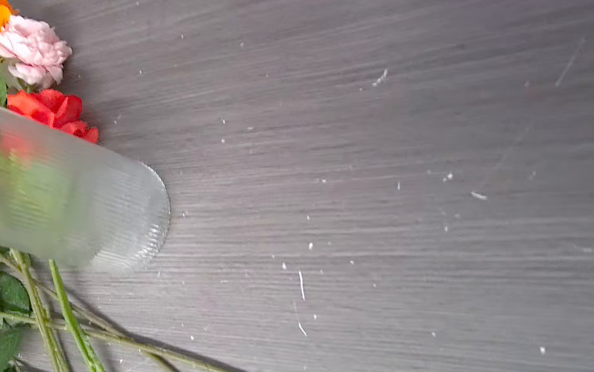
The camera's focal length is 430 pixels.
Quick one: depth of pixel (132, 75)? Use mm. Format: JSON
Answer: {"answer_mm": 357}
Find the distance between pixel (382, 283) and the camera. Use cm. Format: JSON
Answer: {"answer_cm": 29.3}
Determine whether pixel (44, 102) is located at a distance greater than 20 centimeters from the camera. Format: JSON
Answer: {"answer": true}
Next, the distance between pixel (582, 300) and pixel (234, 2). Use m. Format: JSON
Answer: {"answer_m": 0.280}
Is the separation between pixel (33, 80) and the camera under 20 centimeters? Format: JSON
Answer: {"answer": false}
